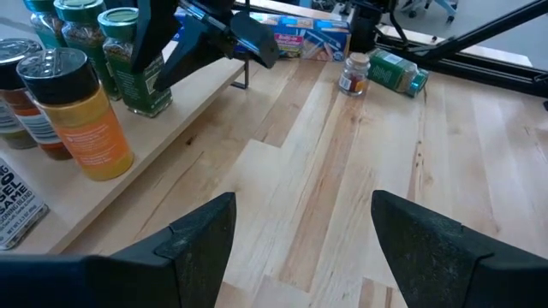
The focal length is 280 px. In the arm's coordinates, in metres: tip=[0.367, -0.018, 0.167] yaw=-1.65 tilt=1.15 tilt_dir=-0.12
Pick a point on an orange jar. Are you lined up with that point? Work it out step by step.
Orange jar: pixel (81, 115)
Going straight down, the gripper lands: below the image
Offset right in the image ≈ -0.155 m
Offset up in the image ≈ 0.106 m
Image right, in the arm's axes = (cos(yaw), sin(yaw)) = (cos(-1.65), sin(-1.65)) = (-0.079, -0.997)
Image up, in the arm's axes = (-sin(yaw), cos(yaw)) = (0.997, -0.079)
Move = offset right · image right + offset up · image up = -0.155 · (-0.079, -0.997) + 0.106 · (0.997, -0.079) = (0.118, 0.146) m
New position = tip + move = (0.367, -0.018) + (0.118, 0.146) = (0.485, 0.128) m
Length of the move = √(0.118² + 0.146²) = 0.188 m
Lined up (within 0.02 m)? 0.188 ≥ 0.02, so no
